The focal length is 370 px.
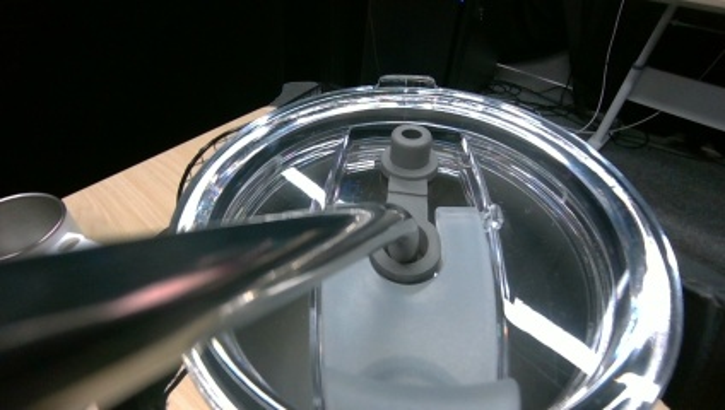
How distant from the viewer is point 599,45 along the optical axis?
1.678 m

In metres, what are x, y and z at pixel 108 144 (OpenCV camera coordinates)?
(-0.749, -0.178, 1.091)

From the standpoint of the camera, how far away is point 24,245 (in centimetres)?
37.2

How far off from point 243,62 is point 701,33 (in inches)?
67.50

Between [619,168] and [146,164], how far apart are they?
184.0 centimetres

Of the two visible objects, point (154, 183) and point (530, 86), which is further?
point (530, 86)

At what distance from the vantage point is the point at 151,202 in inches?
19.46

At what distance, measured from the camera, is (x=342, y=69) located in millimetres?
1659

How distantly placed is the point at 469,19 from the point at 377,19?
37.0 centimetres

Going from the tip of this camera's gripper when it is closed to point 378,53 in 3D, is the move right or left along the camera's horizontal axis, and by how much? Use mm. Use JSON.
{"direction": "right", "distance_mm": 65}

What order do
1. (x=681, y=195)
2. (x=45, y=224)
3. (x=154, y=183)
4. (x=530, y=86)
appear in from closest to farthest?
(x=45, y=224) → (x=154, y=183) → (x=681, y=195) → (x=530, y=86)

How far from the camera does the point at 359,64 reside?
169.2 centimetres

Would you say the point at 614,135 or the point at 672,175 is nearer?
the point at 672,175

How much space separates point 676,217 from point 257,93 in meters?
1.731

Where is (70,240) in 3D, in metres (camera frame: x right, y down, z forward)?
(-0.260, 0.032, 0.330)

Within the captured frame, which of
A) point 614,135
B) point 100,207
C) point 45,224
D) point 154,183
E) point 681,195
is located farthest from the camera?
point 614,135

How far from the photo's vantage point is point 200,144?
59.6 centimetres

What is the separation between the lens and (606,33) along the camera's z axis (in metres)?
1.628

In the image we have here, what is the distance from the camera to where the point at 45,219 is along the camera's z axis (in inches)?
14.50

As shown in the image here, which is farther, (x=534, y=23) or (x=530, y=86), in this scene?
(x=530, y=86)

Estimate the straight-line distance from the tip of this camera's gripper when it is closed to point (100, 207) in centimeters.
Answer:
51.3

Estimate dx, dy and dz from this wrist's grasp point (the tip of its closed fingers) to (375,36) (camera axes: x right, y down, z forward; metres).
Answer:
(0.048, -0.724, 1.470)

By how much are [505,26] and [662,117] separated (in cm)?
87.4

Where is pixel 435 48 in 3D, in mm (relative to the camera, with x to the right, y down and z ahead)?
(306, -652, 1548)

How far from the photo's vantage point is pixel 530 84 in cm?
213.2

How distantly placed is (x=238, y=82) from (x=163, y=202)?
3.477 ft
